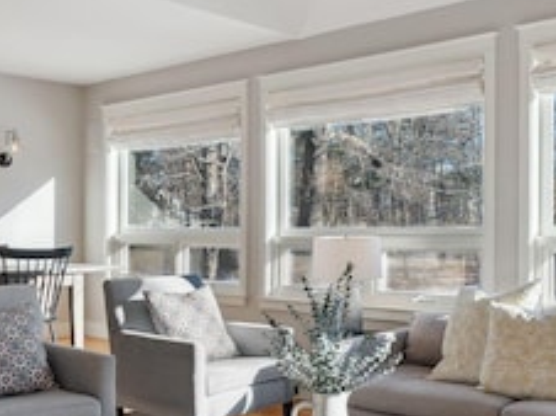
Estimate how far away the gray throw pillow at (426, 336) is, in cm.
413.3
